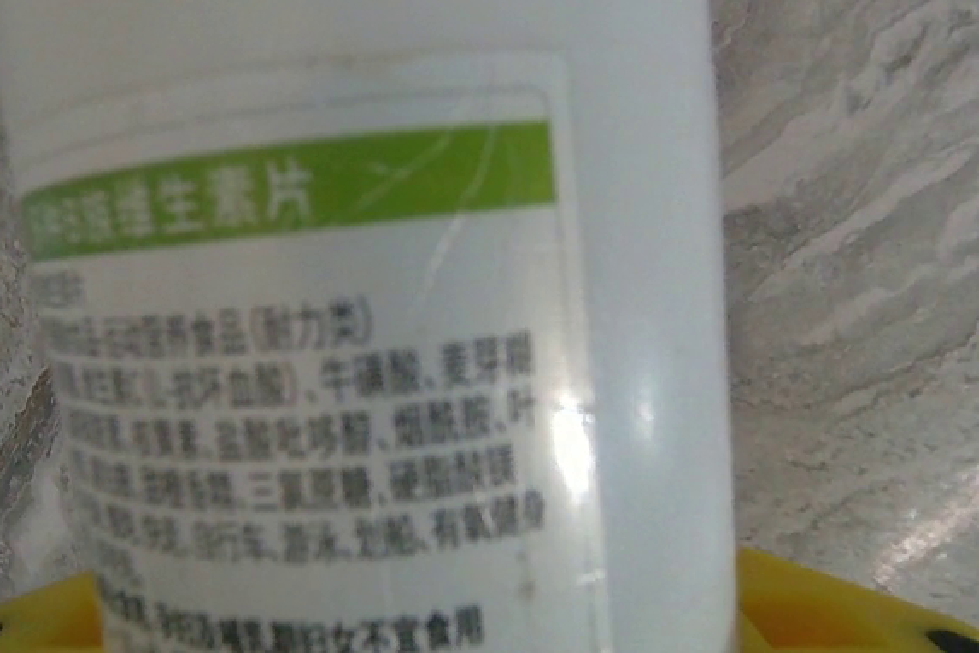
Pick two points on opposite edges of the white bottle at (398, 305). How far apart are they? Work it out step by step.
Actual size ≈ 5.4 cm
Edge pixels: (44, 320), (720, 293)
Apparent size = sqrt((720 - 44)^2 + (320 - 293)^2) = 677 px
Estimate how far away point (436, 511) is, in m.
0.046
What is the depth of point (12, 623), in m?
0.063
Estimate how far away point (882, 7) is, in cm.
8.8
